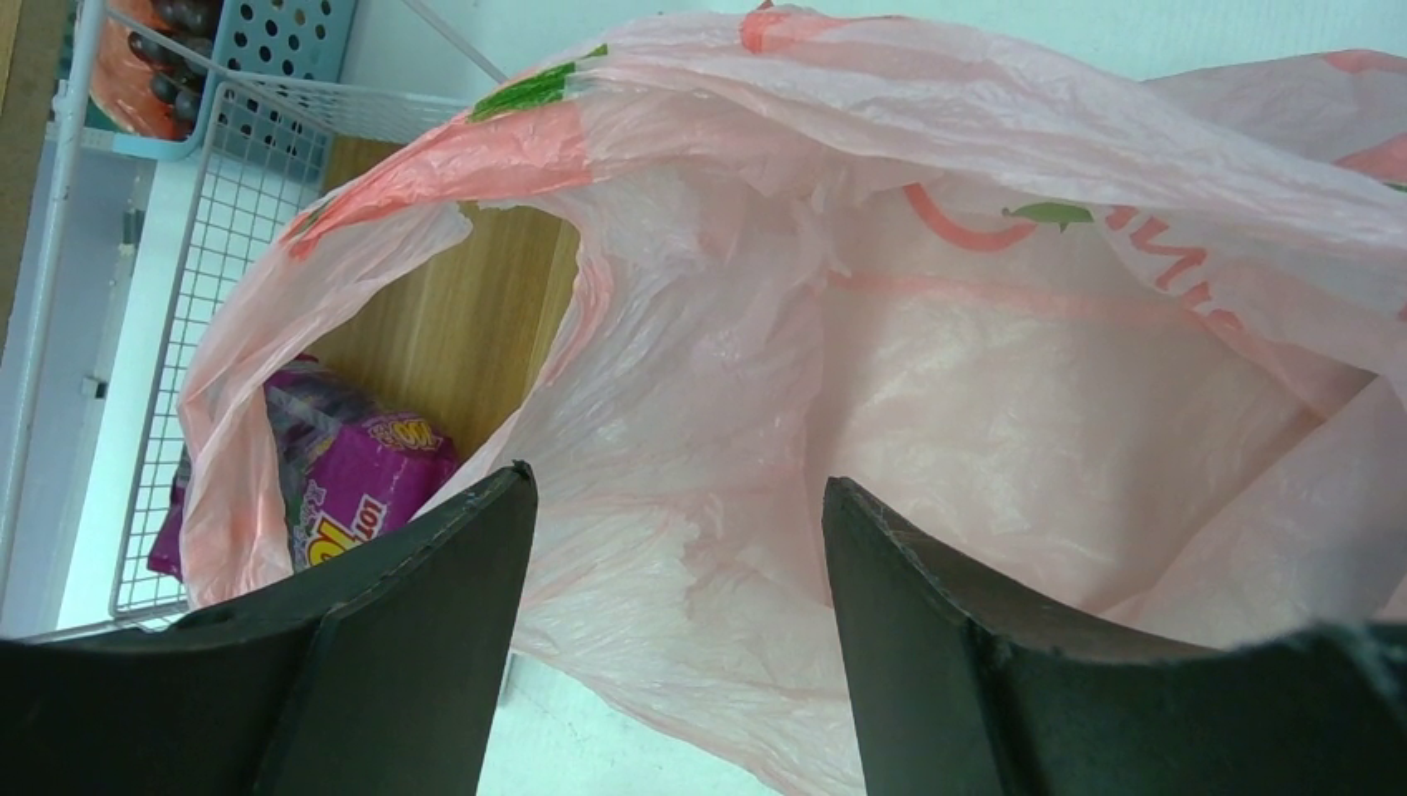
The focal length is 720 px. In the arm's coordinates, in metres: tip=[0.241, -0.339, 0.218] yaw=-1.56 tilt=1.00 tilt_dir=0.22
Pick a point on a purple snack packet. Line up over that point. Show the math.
Purple snack packet: pixel (357, 490)
Going straight down, the gripper lands at: (823, 476)
Offset right in the picture ≈ -0.200 m
Offset up in the picture ≈ -0.007 m
Picture right, in the arm's axes = (cos(yaw), sin(yaw)) = (cos(-1.56), sin(-1.56)) = (0.011, -1.000)
Picture up, in the arm's axes = (-sin(yaw), cos(yaw)) = (1.000, 0.011)
Move = offset right · picture right + offset up · picture up = -0.200 · (0.011, -1.000) + (-0.007) · (1.000, 0.011) = (-0.009, 0.200) m
New position = tip + move = (0.241, -0.339) + (-0.009, 0.200) = (0.232, -0.139) m
Length of the move = √((-0.009)² + 0.200²) = 0.200 m
Lined up already (within 0.02 m)? 0.200 ≥ 0.02, so no
